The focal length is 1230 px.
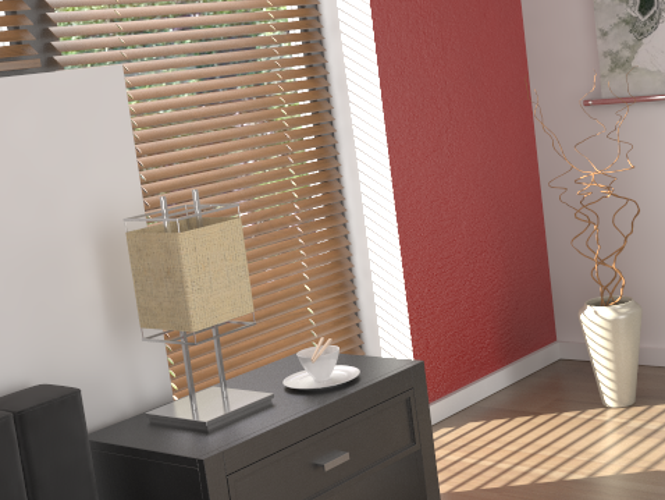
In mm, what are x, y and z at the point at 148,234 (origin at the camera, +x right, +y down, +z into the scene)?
(-386, -33, 2652)

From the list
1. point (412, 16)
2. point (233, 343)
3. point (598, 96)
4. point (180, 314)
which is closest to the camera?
point (180, 314)

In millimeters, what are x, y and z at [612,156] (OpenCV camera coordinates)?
(941, -313, 4072)

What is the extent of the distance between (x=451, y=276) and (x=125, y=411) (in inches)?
54.2

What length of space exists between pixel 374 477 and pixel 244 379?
1.34 feet

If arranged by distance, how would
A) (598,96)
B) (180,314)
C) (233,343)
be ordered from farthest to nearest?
(598,96)
(233,343)
(180,314)

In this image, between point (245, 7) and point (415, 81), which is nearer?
point (245, 7)

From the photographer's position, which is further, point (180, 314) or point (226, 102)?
point (226, 102)

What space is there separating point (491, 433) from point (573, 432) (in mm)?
249

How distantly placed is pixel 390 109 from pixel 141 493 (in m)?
1.53

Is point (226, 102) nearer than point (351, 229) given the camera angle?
Yes

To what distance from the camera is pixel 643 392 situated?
151 inches

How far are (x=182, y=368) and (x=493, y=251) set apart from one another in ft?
4.01

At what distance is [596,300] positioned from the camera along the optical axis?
3.79 metres

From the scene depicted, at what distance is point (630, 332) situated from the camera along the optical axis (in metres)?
3.65

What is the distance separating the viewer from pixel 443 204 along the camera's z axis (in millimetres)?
3882

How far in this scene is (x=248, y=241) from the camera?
3.53 m

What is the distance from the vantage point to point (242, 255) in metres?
2.71

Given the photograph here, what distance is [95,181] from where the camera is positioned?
2.80 metres

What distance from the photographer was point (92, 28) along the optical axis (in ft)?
10.3

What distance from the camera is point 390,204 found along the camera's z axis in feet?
12.2

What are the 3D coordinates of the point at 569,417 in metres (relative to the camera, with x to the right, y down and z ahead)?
(0.72, 0.51, 3.71)

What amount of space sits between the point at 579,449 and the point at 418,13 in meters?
1.40
